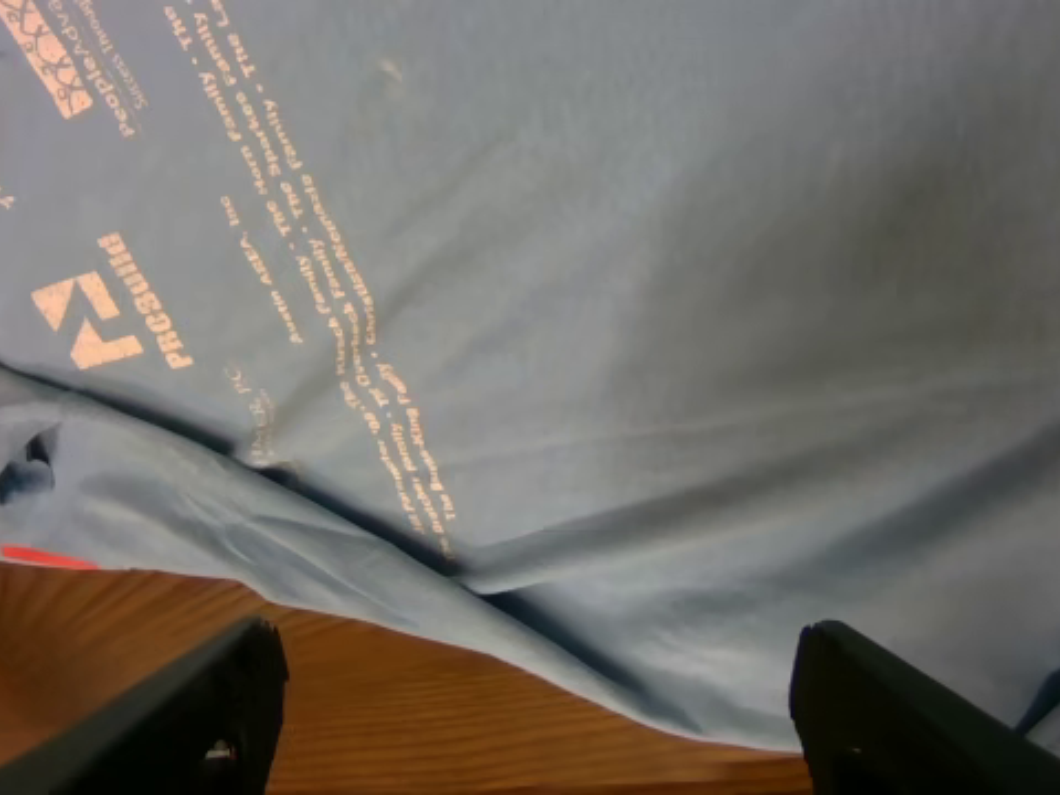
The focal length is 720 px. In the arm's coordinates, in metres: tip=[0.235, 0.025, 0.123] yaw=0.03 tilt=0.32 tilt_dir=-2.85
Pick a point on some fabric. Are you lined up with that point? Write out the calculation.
Fabric: at (615, 334)
Where the gripper would land: (683, 298)
Offset right in the image: about -0.018 m
Offset up in the image: about -0.014 m
Image right, in the arm's axes = (cos(yaw), sin(yaw)) = (cos(0.03), sin(0.03)) = (1.000, 0.030)
Image up, in the arm's axes = (-sin(yaw), cos(yaw)) = (-0.030, 1.000)
Move = offset right * image right + offset up * image up = -0.018 * (1.000, 0.030) + (-0.014) * (-0.030, 1.000) = (-0.018, -0.015) m
Target = tip + move = (0.235, 0.025) + (-0.018, -0.015) = (0.217, 0.010) m
Distance to move = sqrt((-0.018)^2 + (-0.015)^2) = 0.023 m
Lined up (within 0.02 m)? 0.023 >= 0.02, so no
